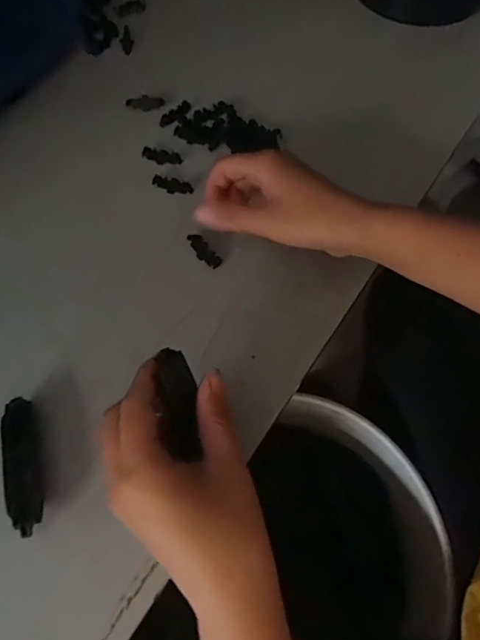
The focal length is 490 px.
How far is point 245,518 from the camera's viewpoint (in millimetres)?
240

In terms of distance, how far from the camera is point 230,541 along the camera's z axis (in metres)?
0.232

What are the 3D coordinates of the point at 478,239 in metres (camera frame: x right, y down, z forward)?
(0.151, -0.051, 0.312)

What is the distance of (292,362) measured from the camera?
1.140ft

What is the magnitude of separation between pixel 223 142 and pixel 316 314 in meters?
0.188

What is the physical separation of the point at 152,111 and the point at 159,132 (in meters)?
0.031

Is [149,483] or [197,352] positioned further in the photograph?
[197,352]

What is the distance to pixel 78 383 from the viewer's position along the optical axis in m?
0.336

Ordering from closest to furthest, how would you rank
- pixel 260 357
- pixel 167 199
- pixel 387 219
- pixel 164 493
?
1. pixel 164 493
2. pixel 387 219
3. pixel 260 357
4. pixel 167 199

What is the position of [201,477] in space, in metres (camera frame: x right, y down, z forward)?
(-0.019, 0.075, 0.239)

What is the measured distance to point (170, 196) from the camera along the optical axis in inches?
16.14

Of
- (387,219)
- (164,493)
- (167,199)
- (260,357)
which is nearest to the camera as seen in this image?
(164,493)

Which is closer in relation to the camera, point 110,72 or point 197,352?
point 197,352

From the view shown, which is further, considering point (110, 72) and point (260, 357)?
point (110, 72)

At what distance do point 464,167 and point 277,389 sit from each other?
0.925 m

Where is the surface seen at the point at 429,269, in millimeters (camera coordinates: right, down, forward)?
(125, -34, 326)

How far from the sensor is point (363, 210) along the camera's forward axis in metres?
0.321

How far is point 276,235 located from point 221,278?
62mm

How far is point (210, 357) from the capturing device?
0.350 meters

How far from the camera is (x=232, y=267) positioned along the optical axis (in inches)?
14.77

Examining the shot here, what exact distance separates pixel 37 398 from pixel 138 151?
0.235m

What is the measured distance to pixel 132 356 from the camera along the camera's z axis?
1.148 ft

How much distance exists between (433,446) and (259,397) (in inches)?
13.50
